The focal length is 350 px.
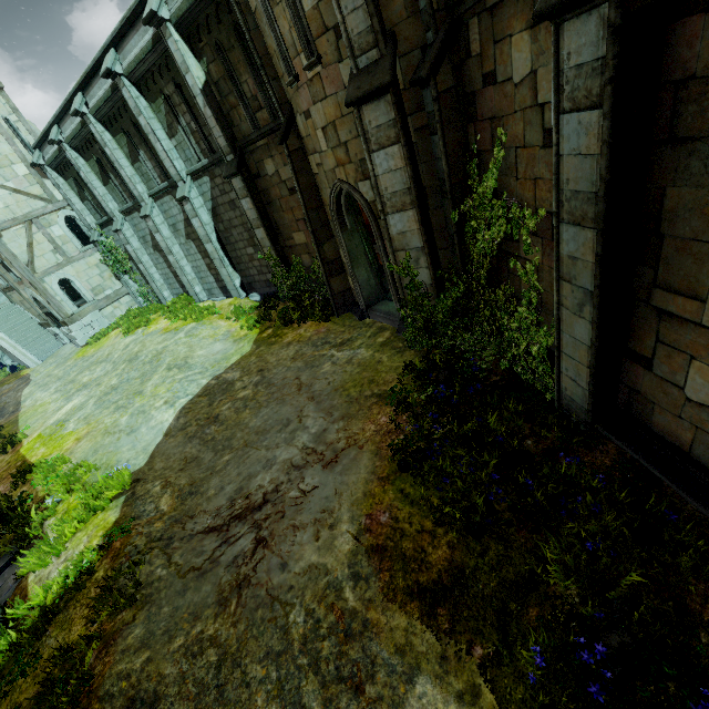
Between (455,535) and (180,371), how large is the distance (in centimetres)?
1085

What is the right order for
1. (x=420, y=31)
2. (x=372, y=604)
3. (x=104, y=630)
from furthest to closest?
(x=420, y=31), (x=104, y=630), (x=372, y=604)

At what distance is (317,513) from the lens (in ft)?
19.6

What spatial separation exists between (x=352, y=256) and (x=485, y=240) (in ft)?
15.2

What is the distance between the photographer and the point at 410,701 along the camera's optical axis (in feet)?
12.1

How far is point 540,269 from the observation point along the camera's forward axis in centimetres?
587

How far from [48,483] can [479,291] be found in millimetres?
11871

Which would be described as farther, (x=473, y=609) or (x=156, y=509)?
(x=156, y=509)

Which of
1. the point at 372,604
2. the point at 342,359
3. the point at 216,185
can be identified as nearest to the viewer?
the point at 372,604

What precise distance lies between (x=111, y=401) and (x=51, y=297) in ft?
44.3

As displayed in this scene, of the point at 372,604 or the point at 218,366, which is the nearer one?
the point at 372,604

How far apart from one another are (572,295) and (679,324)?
1.12 m

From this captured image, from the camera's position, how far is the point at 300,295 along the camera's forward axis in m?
14.7

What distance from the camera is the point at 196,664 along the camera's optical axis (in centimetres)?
469

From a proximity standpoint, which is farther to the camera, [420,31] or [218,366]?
[218,366]

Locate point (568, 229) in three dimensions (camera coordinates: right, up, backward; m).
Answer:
(2.56, 1.49, -4.23)

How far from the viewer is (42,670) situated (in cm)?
509

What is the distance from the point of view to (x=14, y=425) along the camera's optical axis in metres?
15.2

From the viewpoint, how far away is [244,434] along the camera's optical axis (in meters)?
8.55

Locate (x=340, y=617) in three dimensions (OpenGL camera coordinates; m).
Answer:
(-0.18, -3.39, -4.56)

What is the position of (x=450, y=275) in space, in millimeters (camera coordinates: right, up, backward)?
(2060, 1703, -7621)

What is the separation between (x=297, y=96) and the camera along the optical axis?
8336 millimetres

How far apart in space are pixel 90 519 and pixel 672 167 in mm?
11100
